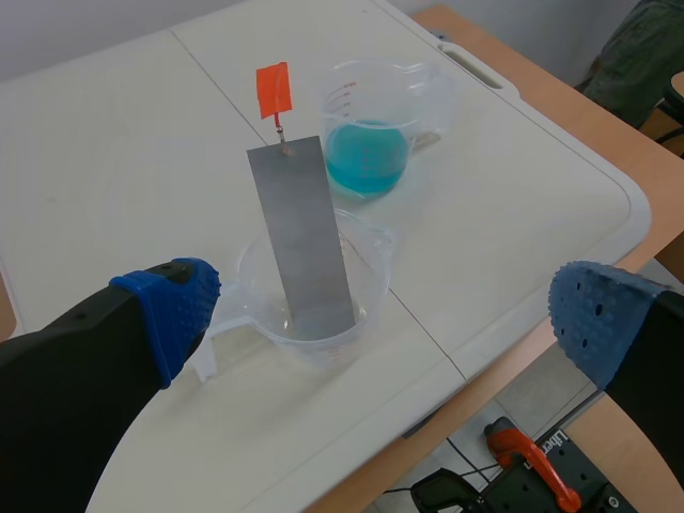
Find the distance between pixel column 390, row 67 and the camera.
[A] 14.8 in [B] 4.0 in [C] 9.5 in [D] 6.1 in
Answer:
[A]
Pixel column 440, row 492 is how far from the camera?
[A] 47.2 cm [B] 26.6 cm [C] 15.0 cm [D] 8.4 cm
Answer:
[A]
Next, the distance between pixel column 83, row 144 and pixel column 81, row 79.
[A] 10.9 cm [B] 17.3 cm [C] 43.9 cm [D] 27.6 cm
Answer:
[A]
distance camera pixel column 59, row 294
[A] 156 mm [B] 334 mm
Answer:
[B]
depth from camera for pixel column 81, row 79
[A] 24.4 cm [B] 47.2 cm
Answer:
[B]
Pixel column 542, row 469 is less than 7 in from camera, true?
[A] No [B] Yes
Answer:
[A]
